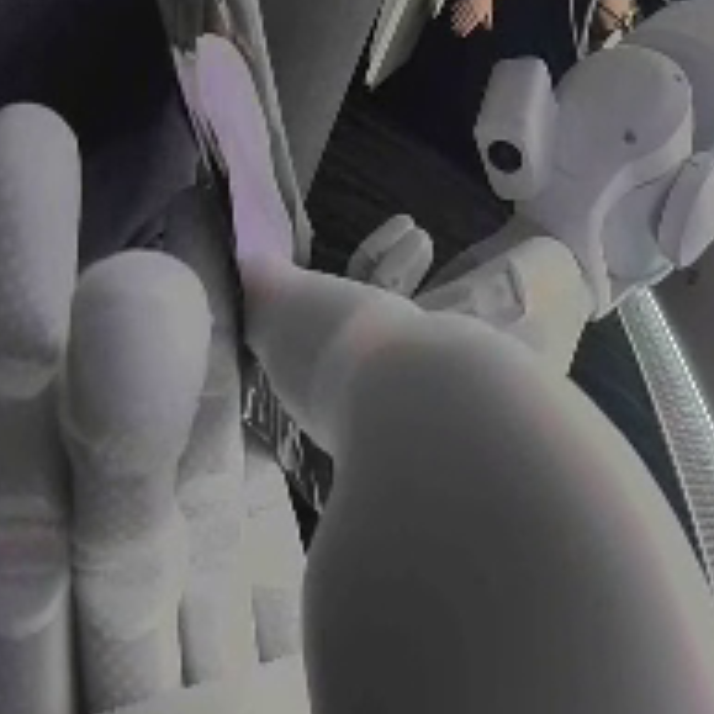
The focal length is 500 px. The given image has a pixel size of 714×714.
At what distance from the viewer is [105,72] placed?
0.467 ft

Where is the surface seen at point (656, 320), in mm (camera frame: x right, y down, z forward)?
(1611, -190, 2407)

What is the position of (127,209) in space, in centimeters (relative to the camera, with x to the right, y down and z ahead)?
(-9.6, -5.2, 19.4)

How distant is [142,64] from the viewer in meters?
0.160

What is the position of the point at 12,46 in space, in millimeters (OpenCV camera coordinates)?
(-84, -64, 98)

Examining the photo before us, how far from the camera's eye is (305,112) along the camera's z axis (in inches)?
18.16

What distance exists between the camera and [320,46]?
40.0 cm

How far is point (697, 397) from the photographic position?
1969mm

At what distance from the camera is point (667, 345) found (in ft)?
7.419

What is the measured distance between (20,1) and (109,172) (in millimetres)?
79

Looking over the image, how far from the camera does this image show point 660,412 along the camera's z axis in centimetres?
209.3

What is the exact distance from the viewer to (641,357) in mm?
2386

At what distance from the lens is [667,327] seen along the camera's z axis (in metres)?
2.303

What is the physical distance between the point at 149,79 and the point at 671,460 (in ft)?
7.569

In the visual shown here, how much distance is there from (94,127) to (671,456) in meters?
2.330
